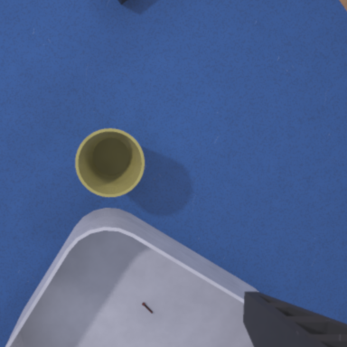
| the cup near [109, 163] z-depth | 19.1 in |
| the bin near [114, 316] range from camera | 20.3 in |
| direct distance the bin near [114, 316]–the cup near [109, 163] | 8.1 in |
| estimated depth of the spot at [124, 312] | 20.4 in |
